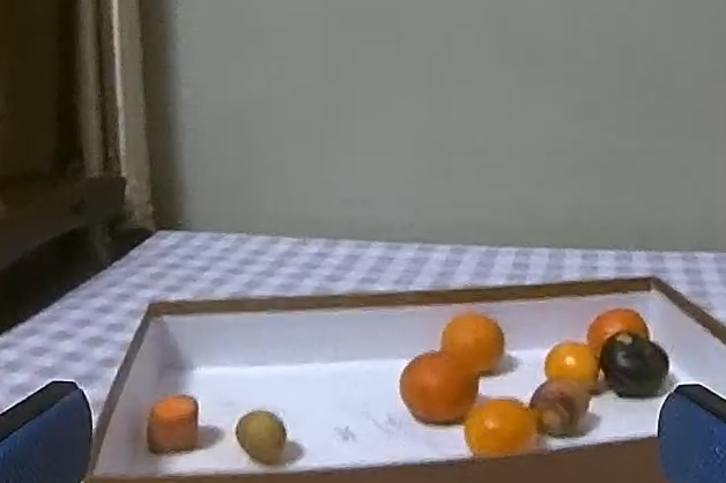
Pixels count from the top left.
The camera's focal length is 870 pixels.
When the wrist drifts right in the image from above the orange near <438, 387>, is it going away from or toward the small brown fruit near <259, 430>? away from
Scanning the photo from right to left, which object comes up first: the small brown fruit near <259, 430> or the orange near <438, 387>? the orange
